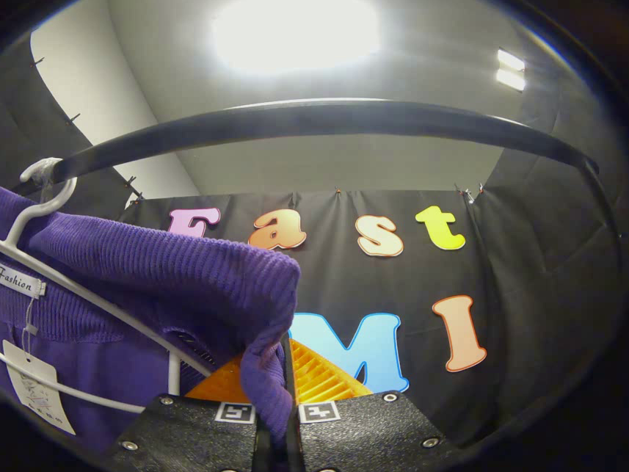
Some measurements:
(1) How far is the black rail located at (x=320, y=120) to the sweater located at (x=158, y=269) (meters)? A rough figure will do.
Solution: 0.10 meters
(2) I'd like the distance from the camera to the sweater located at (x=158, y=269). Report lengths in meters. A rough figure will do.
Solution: 0.09 meters
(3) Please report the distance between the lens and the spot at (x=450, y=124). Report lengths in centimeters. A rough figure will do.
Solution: 7 centimeters
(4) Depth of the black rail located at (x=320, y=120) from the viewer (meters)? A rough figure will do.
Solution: 0.08 meters
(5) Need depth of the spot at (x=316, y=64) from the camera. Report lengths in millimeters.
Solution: 1218 millimeters
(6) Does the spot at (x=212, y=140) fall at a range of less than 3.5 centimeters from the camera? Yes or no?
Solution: no
